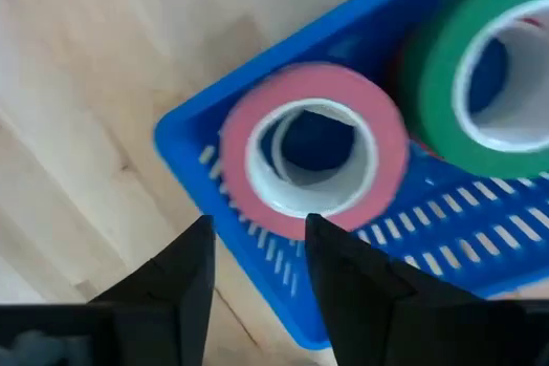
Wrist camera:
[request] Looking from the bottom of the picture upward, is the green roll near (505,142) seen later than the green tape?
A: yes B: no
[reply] B
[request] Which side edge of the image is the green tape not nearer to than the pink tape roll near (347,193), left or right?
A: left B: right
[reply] A
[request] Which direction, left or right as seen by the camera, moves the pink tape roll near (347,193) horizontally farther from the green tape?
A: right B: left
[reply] B
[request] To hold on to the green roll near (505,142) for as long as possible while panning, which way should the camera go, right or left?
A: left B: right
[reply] B
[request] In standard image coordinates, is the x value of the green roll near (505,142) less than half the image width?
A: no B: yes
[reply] A
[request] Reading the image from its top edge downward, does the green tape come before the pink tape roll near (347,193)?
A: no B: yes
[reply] B
